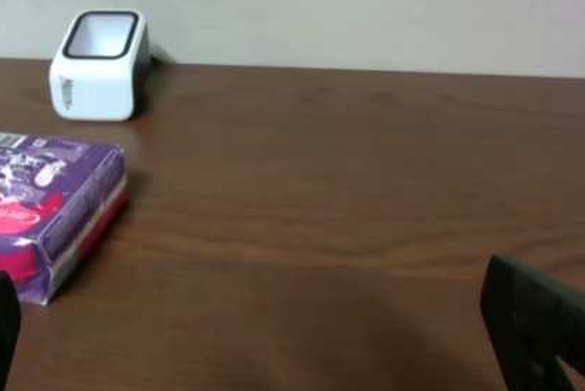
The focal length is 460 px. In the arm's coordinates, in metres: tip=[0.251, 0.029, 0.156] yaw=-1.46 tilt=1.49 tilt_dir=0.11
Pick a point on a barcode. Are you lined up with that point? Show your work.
Barcode: at (6, 140)
Spot straight below the gripper: below the picture
Error right in the picture: about -0.181 m
Error up in the picture: about 0.236 m
Picture right, in the arm's axes = (cos(yaw), sin(yaw)) = (cos(-1.46), sin(-1.46)) = (0.111, -0.994)
Picture up, in the arm's axes = (-sin(yaw), cos(yaw)) = (0.994, 0.111)
Move = error right * picture right + error up * picture up = -0.181 * (0.111, -0.994) + 0.236 * (0.994, 0.111) = (0.214, 0.206) m
Goal = tip + move = (0.251, 0.029) + (0.214, 0.206) = (0.465, 0.235) m
Distance to move = sqrt(0.214^2 + 0.206^2) = 0.297 m
Lined up (within 0.02 m)? 0.297 >= 0.02, so no
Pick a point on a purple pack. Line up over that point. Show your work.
Purple pack: at (12, 208)
Spot straight below the gripper: below the picture
Error right in the picture: about -0.142 m
Error up in the picture: about 0.158 m
Picture right, in the arm's axes = (cos(yaw), sin(yaw)) = (cos(-1.46), sin(-1.46)) = (0.111, -0.994)
Picture up, in the arm's axes = (-sin(yaw), cos(yaw)) = (0.994, 0.111)
Move = error right * picture right + error up * picture up = -0.142 * (0.111, -0.994) + 0.158 * (0.994, 0.111) = (0.141, 0.159) m
Goal = tip + move = (0.251, 0.029) + (0.141, 0.159) = (0.392, 0.188) m
Distance to move = sqrt(0.141^2 + 0.159^2) = 0.213 m
Lined up already (within 0.02 m)? 0.213 >= 0.02, so no
